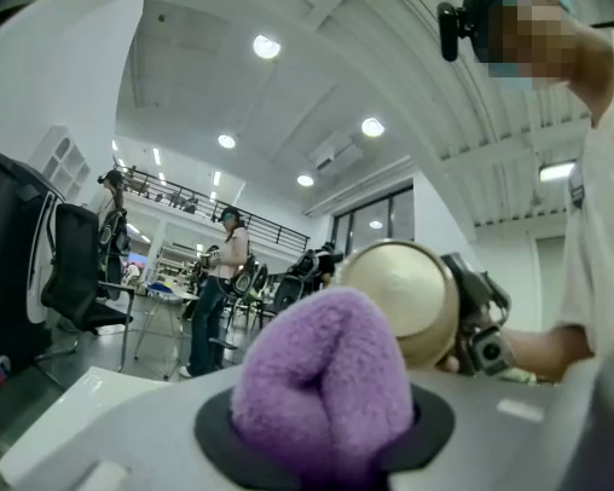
The image puts pixel (325,136) at a depth of 527 cm.
Pixel (178,123) lies at roughly 505 cm from the camera.
Seen from the camera, pixel (446,209) lies at a depth of 344 cm.
Pixel (339,98) is farther from the camera than pixel (243,335) by 98 cm.
Pixel (185,236) has a depth from the camera of 561 cm.
